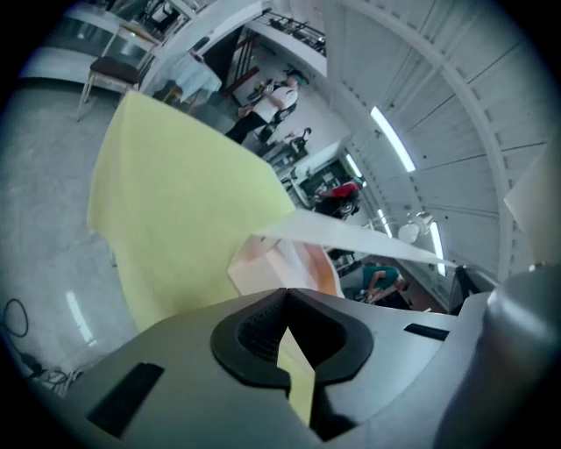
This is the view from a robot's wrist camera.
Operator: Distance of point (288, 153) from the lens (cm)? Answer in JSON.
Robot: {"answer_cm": 325.5}
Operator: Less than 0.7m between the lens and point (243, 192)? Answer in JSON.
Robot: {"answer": true}
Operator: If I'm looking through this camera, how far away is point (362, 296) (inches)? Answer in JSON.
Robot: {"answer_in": 67.8}
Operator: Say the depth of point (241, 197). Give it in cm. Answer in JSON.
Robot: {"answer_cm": 28.9}
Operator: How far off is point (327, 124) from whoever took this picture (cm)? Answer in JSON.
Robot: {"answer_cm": 341.2}
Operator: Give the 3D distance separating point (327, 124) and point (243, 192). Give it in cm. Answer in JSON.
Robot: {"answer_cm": 449.8}
